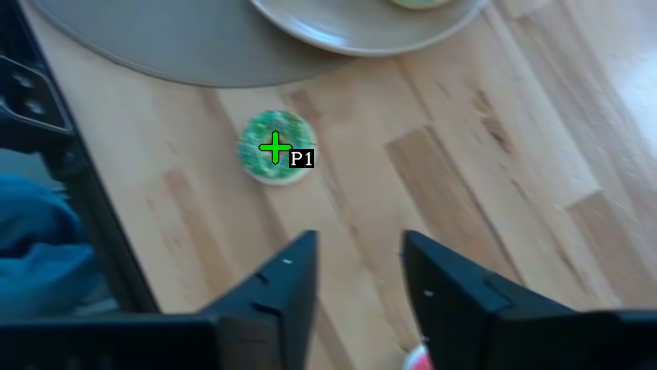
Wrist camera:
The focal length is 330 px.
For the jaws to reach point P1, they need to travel 49 millimetres to the left, 2 millimetres up and 119 millimetres forward.
